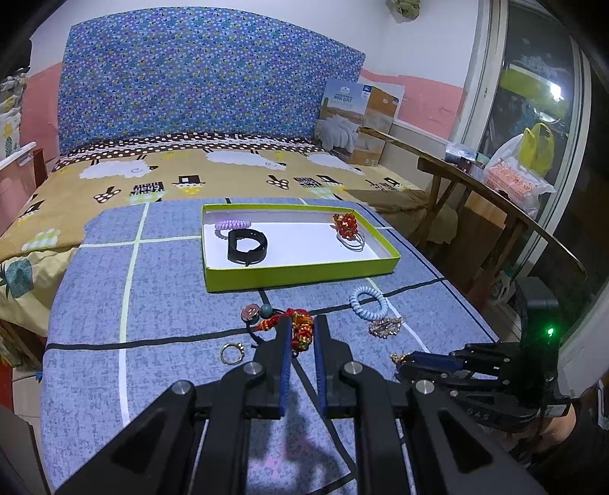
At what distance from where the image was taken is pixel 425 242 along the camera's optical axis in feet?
3.38

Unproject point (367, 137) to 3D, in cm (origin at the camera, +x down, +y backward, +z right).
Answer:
(-73.9, -121.9, 39.4)

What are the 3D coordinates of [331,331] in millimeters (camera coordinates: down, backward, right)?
(73, -233, 31)

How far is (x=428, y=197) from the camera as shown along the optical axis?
3.353ft

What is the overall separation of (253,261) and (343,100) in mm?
1333

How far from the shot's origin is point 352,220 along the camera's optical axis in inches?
15.80

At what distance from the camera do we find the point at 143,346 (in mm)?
165

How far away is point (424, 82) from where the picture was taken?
102.1 cm

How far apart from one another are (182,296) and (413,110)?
1.63 meters

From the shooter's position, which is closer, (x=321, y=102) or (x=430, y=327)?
(x=430, y=327)

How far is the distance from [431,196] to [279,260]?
77.0 cm

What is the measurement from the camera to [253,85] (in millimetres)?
1063

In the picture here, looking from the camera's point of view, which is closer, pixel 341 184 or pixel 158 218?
pixel 158 218

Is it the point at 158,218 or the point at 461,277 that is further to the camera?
the point at 461,277

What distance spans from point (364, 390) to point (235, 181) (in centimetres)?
72.6

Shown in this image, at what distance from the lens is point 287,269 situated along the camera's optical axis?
10.17 inches

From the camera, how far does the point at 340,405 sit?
62mm
